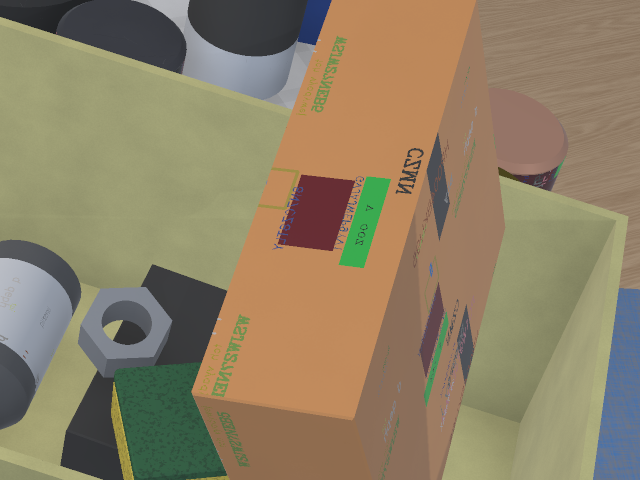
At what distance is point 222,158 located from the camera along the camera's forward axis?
859 millimetres

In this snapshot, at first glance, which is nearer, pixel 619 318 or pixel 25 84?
pixel 25 84

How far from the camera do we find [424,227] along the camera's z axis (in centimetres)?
63.7

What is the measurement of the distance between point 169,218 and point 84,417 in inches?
6.16

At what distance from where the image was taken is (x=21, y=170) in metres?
0.898

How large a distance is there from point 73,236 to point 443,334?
30.1cm

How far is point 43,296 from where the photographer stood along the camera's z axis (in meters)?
0.861

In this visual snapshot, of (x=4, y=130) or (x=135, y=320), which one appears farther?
(x=4, y=130)

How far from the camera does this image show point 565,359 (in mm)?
848

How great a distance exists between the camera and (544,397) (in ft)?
2.885

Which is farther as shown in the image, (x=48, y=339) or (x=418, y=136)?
(x=48, y=339)

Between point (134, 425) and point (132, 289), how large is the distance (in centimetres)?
8.7

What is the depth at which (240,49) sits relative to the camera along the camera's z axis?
41.82 inches

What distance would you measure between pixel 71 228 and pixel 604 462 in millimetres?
332

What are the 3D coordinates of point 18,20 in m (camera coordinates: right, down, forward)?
(-0.198, -0.144, 1.074)

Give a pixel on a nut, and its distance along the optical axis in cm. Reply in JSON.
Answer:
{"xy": [130, 310], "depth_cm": 80.5}

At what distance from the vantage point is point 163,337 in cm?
79.0

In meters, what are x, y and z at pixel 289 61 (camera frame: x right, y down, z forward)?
(-0.020, -0.120, 1.097)
